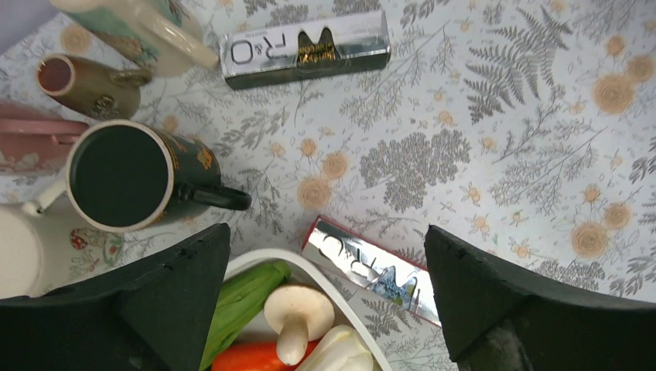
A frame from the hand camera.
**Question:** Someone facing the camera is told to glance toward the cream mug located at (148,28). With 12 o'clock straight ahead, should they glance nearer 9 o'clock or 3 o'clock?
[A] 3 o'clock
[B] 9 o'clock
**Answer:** A

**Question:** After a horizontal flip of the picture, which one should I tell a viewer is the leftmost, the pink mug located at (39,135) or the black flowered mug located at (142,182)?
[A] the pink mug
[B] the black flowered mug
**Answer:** B

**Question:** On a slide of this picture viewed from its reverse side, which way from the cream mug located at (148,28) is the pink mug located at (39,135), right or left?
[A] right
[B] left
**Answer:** A

